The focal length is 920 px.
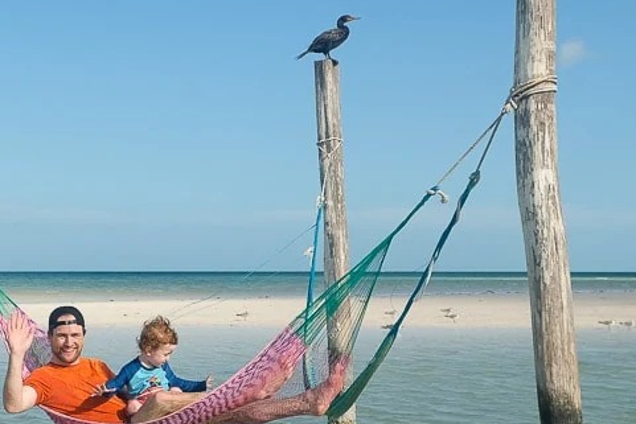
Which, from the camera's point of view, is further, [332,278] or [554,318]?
[332,278]

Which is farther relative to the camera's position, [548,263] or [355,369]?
[355,369]

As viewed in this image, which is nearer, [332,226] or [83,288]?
[332,226]

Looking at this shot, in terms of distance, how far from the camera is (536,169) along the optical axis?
509 cm

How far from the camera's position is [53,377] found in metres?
5.47

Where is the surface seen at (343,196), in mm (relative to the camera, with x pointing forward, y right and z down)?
(8161, 207, -135)

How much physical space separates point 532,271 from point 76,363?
2798mm

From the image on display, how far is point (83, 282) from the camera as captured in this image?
55.4m

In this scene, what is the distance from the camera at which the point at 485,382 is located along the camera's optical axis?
11.4 metres

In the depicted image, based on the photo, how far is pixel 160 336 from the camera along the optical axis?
17.6 feet

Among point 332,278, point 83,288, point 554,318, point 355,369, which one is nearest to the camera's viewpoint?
point 554,318

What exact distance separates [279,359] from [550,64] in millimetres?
2192

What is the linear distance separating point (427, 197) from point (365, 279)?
0.60 metres

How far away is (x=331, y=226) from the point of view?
8144 millimetres

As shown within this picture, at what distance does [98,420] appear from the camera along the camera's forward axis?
5338mm

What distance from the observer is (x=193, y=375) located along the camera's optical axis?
468 inches

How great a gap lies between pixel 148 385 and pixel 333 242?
120 inches

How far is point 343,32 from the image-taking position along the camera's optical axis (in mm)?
7902

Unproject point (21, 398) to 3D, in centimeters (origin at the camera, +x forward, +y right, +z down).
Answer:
(504, -167, 105)

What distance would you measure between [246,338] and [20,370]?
12483 mm

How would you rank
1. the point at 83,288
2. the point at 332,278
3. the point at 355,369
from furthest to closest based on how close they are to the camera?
the point at 83,288, the point at 355,369, the point at 332,278

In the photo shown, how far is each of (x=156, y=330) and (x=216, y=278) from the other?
64.5 metres

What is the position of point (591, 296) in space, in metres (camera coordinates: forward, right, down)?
(32.70, 9.22, 2.91)
